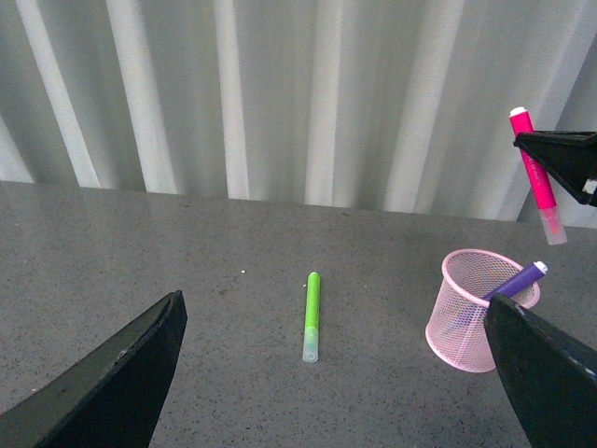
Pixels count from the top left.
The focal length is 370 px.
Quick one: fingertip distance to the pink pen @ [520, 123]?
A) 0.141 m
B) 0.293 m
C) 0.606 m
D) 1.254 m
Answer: B) 0.293 m
